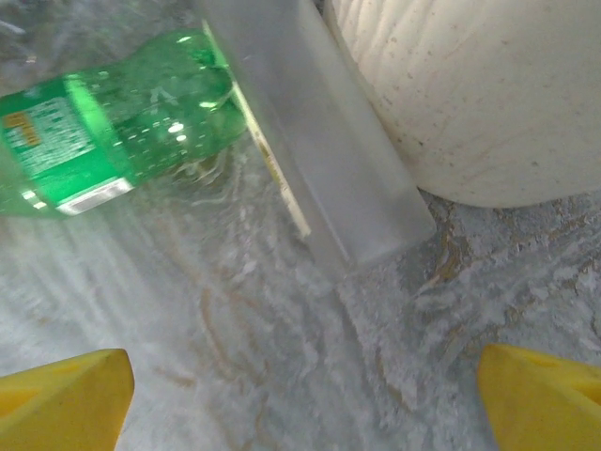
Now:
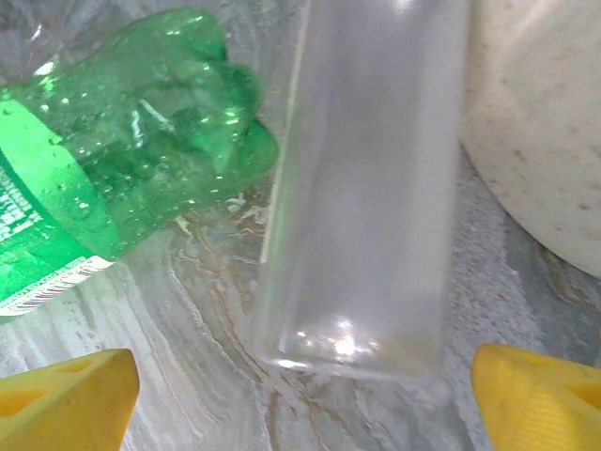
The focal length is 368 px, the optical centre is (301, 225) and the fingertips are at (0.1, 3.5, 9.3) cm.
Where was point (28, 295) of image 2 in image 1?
[80, 198]
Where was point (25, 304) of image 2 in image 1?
[76, 205]
